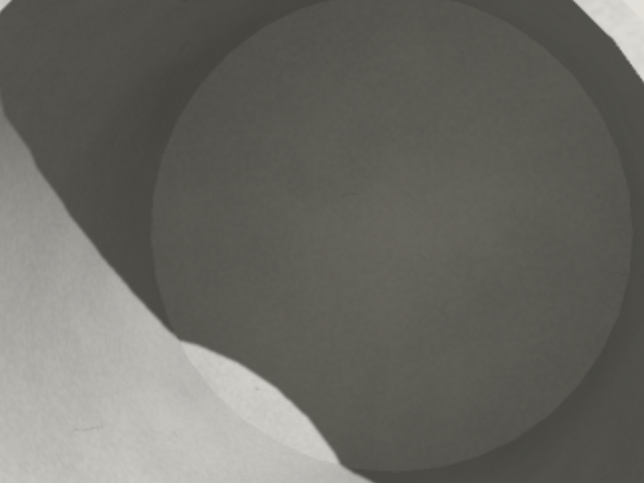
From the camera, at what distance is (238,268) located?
17.6 centimetres

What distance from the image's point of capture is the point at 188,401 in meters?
0.168

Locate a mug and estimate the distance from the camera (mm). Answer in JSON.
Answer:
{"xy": [282, 296], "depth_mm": 175}

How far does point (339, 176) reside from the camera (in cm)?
17.1

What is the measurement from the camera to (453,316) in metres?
0.170

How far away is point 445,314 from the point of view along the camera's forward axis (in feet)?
0.560
